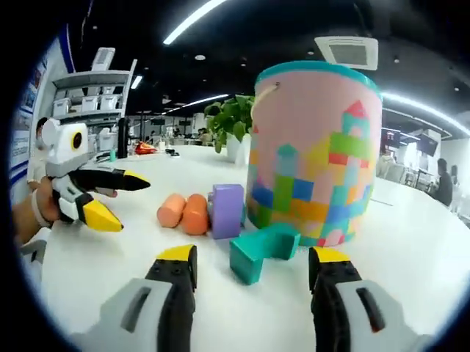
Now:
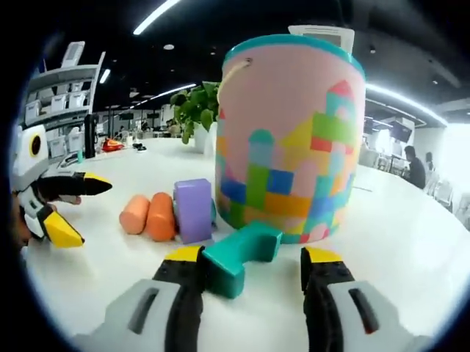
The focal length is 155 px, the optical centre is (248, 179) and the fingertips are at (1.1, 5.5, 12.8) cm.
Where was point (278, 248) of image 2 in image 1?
[296, 248]
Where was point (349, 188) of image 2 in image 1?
[366, 199]
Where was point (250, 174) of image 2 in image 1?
[277, 183]
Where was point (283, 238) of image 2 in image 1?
[302, 240]
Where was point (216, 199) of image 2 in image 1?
[246, 202]
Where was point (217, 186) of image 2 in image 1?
[248, 192]
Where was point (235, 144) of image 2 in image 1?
[265, 156]
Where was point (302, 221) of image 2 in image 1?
[319, 226]
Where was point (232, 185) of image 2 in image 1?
[262, 192]
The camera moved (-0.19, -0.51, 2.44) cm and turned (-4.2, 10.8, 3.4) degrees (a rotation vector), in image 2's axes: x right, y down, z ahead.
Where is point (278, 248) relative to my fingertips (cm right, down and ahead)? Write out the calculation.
In image 1: (296, 248)
Lens distortion: small
Without the rotation = (296, 248) rotated by (4.2, -10.8, -3.4) degrees = (268, 230)
Parallax in y = 230 - 248 = -18 px
Pixels from centre = 230 - 179 = 51 px
Depth = (focal length × move down - pixels from centre × move ahead) / parallax = (155 × (-0.51) - 51 × 2.44) / (-18) = (-79.05 - 124.44) / (-18) = -203.49 / (-18) = 11.3 cm
Right of the camera ≈ 2.4 cm
Down from the camera ≈ 5.5 cm
From the fingertips = (right, down, depth) - fingertips = (2.4, 5.5, 11.3) - (1.1, 5.5, 12.8) = (1.3, 0.0, -1.5) cm
Between the fingers? yes
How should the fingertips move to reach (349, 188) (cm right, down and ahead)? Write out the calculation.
In image 1: (366, 199)
Lens distortion: too large to triangulate
Estimated depth ≈ 14.9 cm
Right of the camera ≈ 11.6 cm
Down from the camera ≈ 1.0 cm
From the fingertips = (right, down, depth) - fingertips = (11.6, 1.0, 14.9) - (1.1, 5.5, 12.8) = (10.5, -4.5, 2.1) cm
Between the fingers? no
